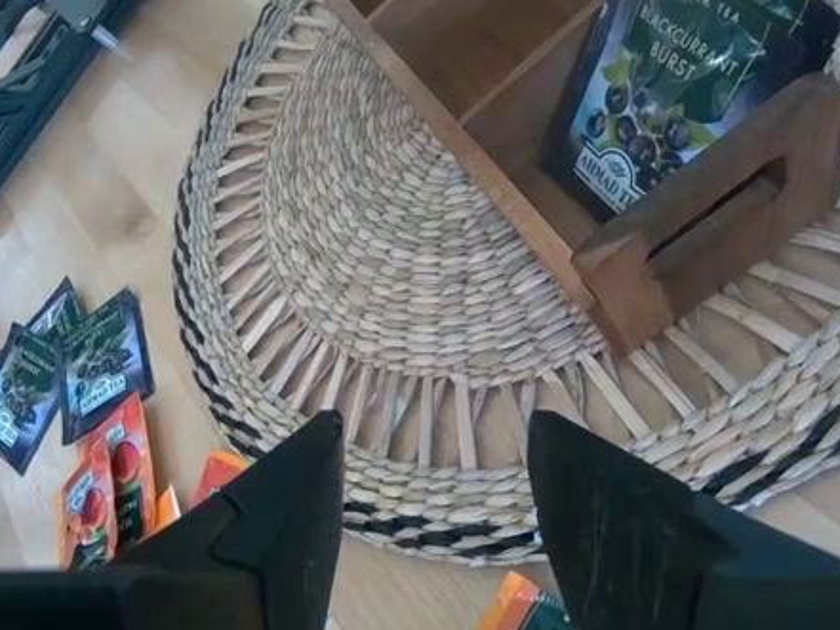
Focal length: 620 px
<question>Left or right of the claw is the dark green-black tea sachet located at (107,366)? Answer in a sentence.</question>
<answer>To reach the dark green-black tea sachet located at (107,366), the hand has to go left.</answer>
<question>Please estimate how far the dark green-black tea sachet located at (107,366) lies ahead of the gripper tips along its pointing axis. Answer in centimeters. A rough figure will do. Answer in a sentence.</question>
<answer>The forward offset of the dark green-black tea sachet located at (107,366) from the gripper's fingertips along the gripper's axis is 23 cm.</answer>
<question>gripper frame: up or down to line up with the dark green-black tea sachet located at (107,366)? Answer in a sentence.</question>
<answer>For pointing at the dark green-black tea sachet located at (107,366), the required vertical shift in gripper coordinates is down.</answer>
